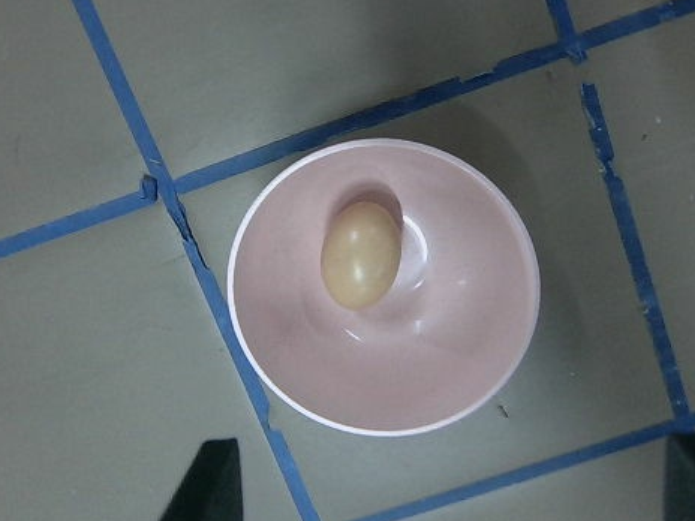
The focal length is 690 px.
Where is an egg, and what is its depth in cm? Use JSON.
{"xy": [364, 240], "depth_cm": 36.6}
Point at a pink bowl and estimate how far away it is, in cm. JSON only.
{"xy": [400, 367], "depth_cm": 37.8}
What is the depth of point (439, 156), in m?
0.34
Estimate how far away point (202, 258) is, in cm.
40.4
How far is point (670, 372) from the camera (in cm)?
41.7
